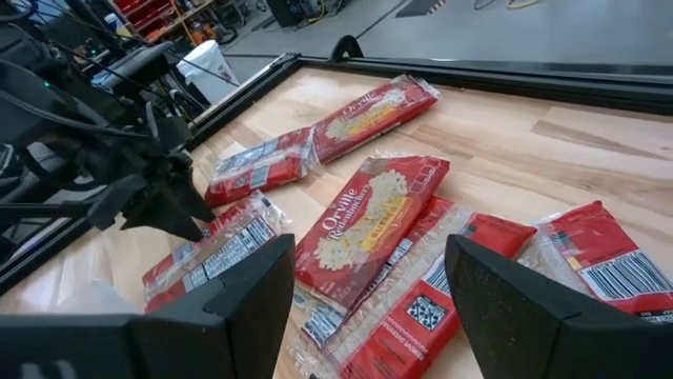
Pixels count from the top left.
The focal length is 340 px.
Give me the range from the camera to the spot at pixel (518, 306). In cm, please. Roughly 7.3 cm
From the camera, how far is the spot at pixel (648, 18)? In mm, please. Roughly 2002 mm
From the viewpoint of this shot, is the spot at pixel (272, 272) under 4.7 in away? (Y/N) Y
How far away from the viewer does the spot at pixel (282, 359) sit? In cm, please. Roughly 26.6 cm
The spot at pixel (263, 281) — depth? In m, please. Roughly 0.078 m
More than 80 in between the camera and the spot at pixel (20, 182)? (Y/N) N
